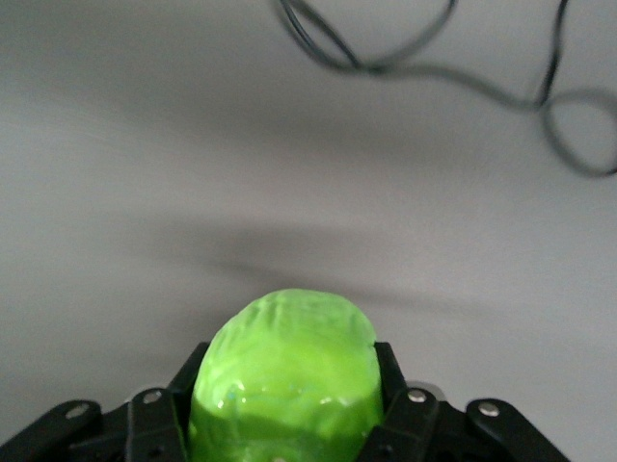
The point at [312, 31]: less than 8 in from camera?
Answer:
no
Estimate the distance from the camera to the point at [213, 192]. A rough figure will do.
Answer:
around 11 in
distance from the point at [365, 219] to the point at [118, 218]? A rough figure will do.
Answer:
around 7 in
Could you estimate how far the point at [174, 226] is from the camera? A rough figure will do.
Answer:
around 11 in
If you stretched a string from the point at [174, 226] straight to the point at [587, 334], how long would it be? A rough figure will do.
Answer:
around 12 in
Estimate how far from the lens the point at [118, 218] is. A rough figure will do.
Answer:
around 11 in
